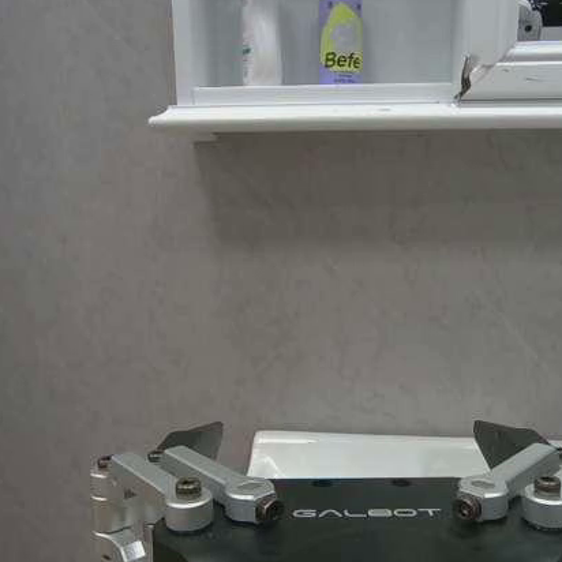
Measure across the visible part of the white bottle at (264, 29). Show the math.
Real span ≈ 3.7 cm
Opposite edges: (242, 30), (279, 29)
Span in the image = √((279 − 242)² + (30 − 29)²) = 37 px
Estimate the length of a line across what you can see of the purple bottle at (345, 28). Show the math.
Real span ≈ 4.1 cm
Opposite edges: (321, 29), (362, 28)
Span in the image = √((362 − 321)² + (29 − 28)²) = 41 px
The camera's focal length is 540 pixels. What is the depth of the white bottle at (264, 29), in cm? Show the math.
Depth = focal length × real span / span in the image = 540 × 3.7 / 37 = 54.0 cm
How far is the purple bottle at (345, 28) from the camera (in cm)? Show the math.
Depth = focal length × real span / span in the image = 540 × 4.1 / 41 = 54.0 cm
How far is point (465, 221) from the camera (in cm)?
62.2
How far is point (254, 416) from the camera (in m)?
0.70
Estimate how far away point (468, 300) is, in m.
0.64
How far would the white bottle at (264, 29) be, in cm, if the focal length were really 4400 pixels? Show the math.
Depth = focal length × real span / span in the image = 4400 × 3.7 / 37 = 440.0 cm
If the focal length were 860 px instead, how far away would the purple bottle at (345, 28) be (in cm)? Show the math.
Depth = focal length × real span / span in the image = 860 × 4.1 / 41 = 86.0 cm
